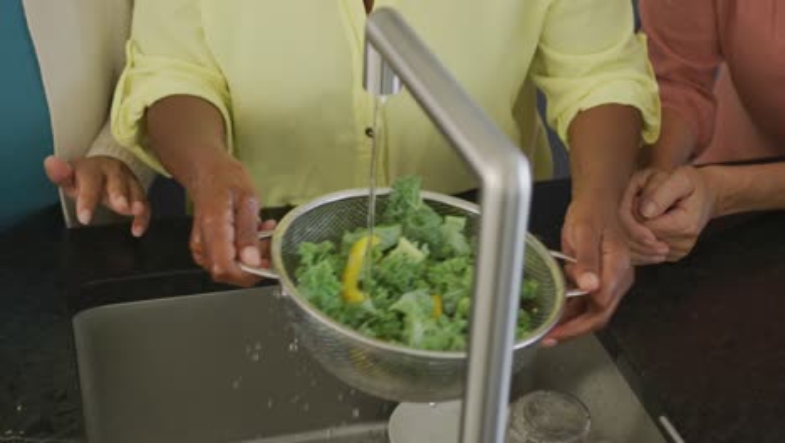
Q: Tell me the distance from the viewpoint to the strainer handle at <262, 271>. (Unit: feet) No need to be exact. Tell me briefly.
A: Close to 4 ft.
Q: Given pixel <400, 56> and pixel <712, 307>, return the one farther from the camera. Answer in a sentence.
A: The farther one is pixel <712, 307>.
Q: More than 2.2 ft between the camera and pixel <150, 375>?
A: Yep
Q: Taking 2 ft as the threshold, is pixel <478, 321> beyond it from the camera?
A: Yep
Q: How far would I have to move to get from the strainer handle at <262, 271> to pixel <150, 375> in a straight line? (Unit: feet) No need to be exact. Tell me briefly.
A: Straight line: 1 ft.
